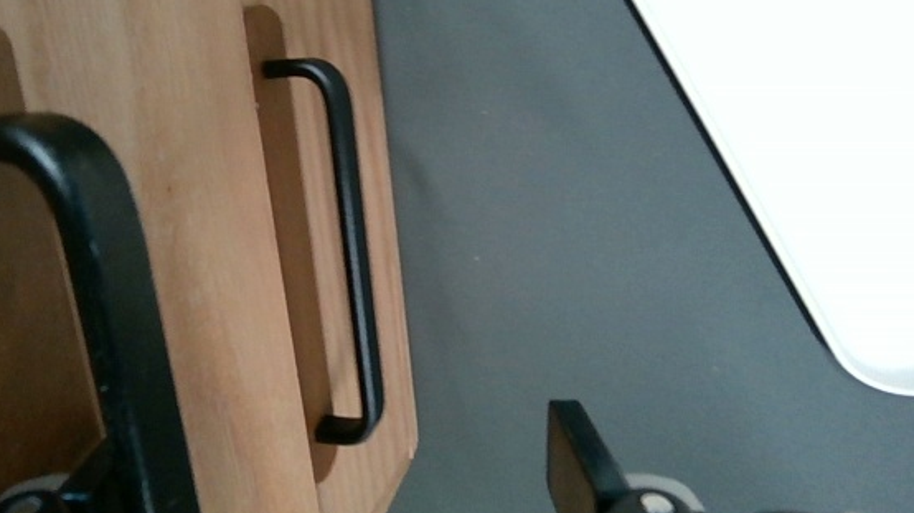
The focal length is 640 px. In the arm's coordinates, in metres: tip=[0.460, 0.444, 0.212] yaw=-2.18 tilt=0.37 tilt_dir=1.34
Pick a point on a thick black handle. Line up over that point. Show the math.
Thick black handle: at (76, 170)
Going straight down, the gripper lands at: (514, 187)
Gap right in the image ≈ -0.029 m
Gap up in the image ≈ 0.068 m
Image right, in the arm's axes = (cos(yaw), sin(yaw)) = (cos(-2.18), sin(-2.18)) = (-0.572, -0.820)
Image up, in the arm's axes = (-sin(yaw), cos(yaw)) = (0.820, -0.572)
Move = gap right × image right + gap up × image up = -0.029 × (-0.572, -0.820) + 0.068 × (0.820, -0.572) = (0.072, -0.015) m
New position = tip + move = (0.460, 0.444) + (0.072, -0.015) = (0.532, 0.429) m
Length of the move = √(0.072² + (-0.015)²) = 0.074 m
Lined up before moving (within 0.02 m)? 0.074 ≥ 0.02, so no
